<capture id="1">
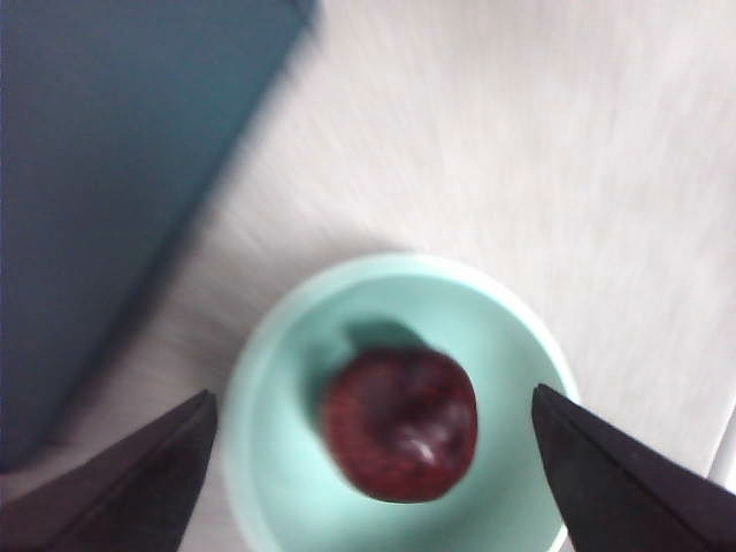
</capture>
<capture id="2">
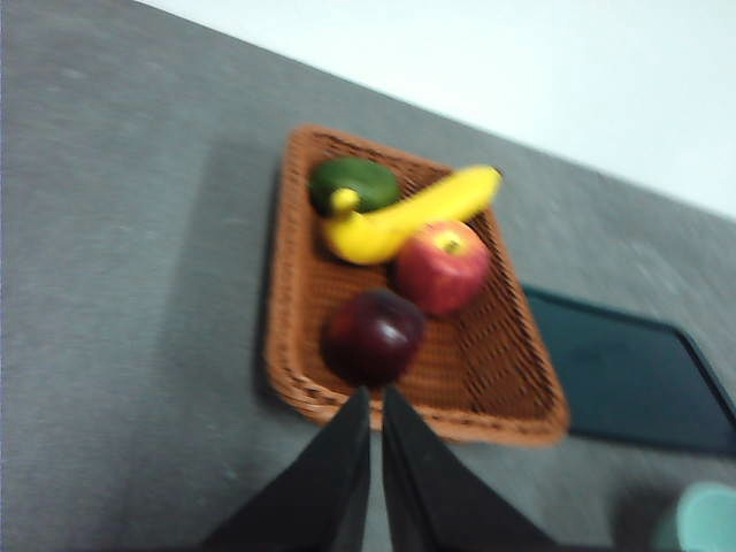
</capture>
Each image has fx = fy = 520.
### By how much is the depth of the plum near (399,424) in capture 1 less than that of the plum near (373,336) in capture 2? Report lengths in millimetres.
139

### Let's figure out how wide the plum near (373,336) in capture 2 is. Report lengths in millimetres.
61

